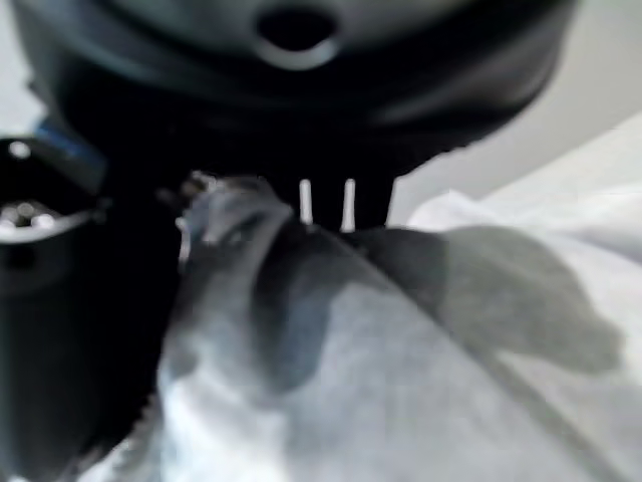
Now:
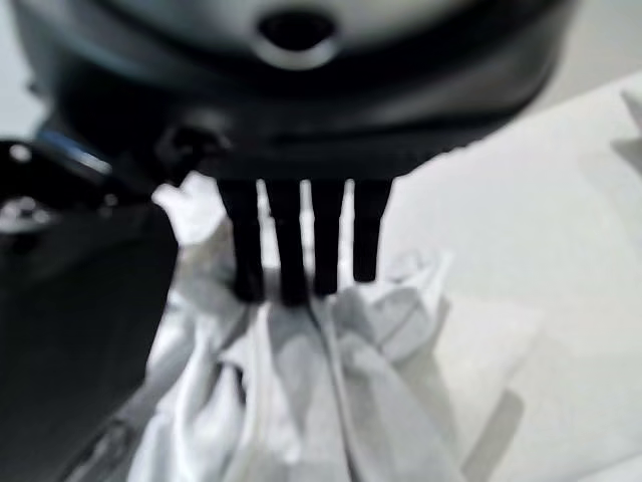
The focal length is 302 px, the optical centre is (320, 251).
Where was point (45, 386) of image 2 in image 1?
on the gripper
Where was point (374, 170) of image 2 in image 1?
on the gripper
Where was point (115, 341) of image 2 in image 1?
on the gripper
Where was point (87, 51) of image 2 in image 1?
on the gripper
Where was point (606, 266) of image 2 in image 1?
out of view
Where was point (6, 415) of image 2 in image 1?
on the gripper
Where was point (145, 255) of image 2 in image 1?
on the gripper
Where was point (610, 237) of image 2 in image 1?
out of view
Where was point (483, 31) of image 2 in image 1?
on the gripper
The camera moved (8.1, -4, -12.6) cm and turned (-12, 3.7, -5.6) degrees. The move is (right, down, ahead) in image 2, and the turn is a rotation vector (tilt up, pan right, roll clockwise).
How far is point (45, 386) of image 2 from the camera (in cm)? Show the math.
In image 1: it moves with the camera, so can't triangulate
Depth by eye ~ 5.1 cm
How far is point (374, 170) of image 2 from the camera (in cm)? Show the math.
In image 1: it moves with the camera, so can't triangulate
Depth by eye ~ 7.1 cm
